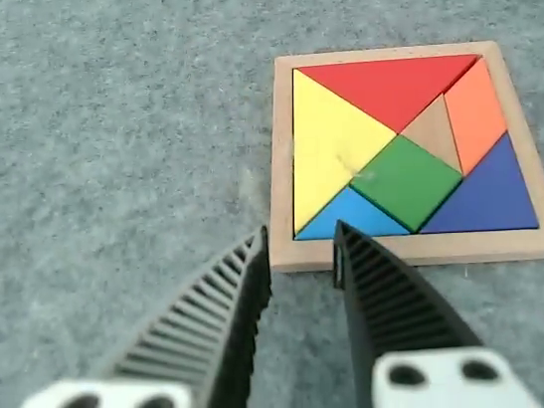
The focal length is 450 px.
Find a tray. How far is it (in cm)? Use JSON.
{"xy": [283, 149], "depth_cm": 21.3}
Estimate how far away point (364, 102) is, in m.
0.226
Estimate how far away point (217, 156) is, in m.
0.224
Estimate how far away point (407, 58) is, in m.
0.241
